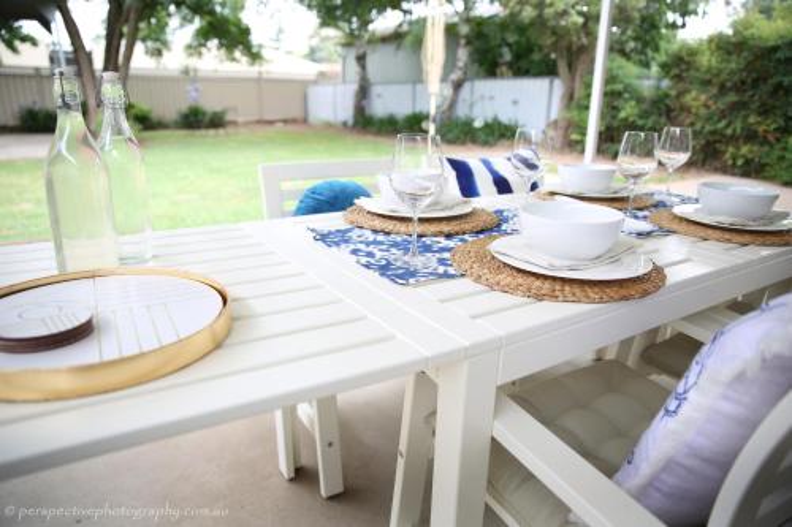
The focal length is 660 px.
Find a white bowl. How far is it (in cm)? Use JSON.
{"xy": [569, 228], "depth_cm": 103.6}
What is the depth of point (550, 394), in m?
1.286
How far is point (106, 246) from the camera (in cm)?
103.7
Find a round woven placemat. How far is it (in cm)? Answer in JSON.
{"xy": [547, 285], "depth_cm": 103.0}
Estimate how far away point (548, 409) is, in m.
1.243
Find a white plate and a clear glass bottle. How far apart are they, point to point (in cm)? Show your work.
White plate: pixel (599, 272), depth ≈ 105.1 cm
Clear glass bottle: pixel (78, 189), depth ≈ 99.5 cm
Difference in the image plane ≈ 81.8 cm
Depth difference = 105.1 - 99.5 = 5.6 cm
Total distance = √(difference in the image plane² + depth difference²) = √(81.8² + 5.6²) = 82.0 cm
